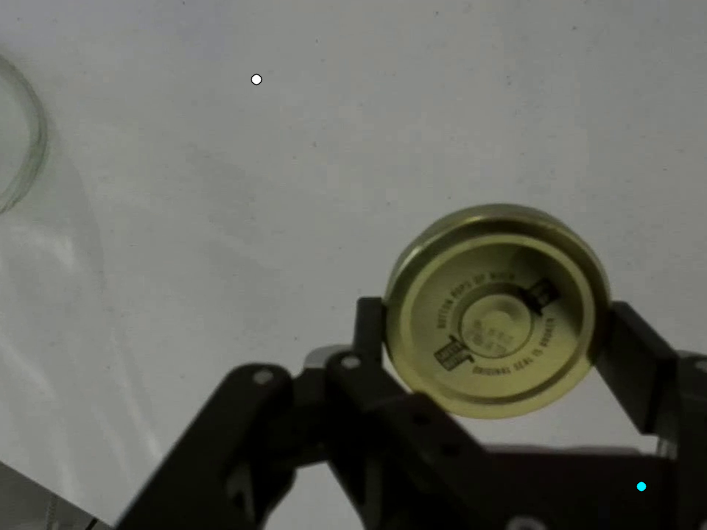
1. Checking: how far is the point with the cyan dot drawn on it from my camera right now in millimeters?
84 mm
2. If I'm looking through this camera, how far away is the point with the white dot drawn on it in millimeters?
252 mm
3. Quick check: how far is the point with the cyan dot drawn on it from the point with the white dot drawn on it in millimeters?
226 mm
